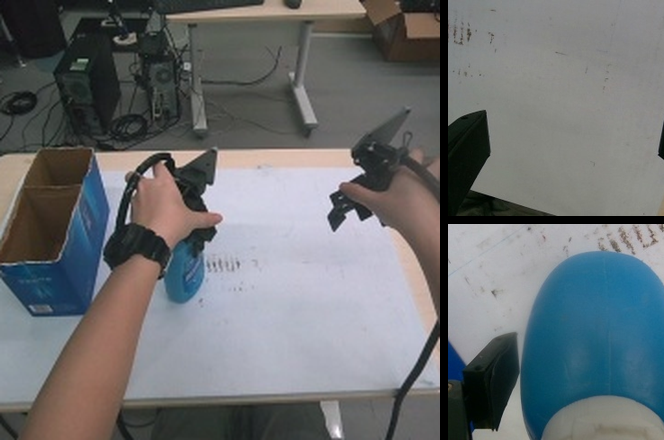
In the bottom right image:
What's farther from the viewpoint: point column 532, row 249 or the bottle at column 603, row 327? Point column 532, row 249
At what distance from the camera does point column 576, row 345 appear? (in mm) Roughly 69 mm
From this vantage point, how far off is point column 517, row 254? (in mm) Roughly 203 mm
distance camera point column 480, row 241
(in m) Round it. Roughly 0.20 m
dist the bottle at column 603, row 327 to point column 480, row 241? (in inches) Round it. Roughly 7 in
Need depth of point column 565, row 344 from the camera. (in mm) Roughly 69 mm
